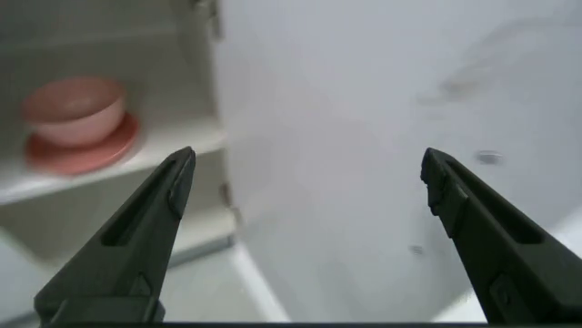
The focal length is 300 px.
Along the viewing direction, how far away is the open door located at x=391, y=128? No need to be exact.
205 millimeters.

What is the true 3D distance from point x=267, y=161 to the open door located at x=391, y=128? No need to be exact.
228 millimeters.

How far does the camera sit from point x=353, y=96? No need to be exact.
224 millimeters.

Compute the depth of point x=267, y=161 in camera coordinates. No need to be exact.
409 millimeters.

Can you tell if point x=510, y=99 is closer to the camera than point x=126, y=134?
Yep.

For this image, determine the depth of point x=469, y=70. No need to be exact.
149 millimeters.

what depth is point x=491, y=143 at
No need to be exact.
154 millimeters.

